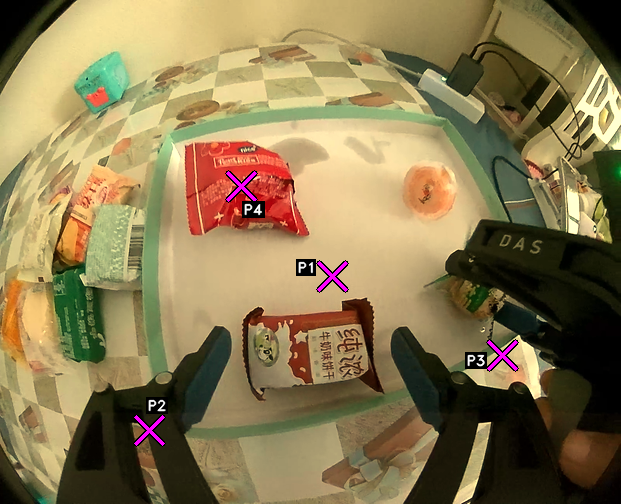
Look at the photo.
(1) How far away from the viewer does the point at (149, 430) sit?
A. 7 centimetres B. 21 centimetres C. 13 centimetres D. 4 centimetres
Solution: D. 4 centimetres
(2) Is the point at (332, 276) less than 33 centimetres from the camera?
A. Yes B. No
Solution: A. Yes
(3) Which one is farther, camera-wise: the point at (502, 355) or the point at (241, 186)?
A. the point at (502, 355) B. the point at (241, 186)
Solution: A. the point at (502, 355)
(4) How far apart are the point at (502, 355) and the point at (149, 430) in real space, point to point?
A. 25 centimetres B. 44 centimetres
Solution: A. 25 centimetres
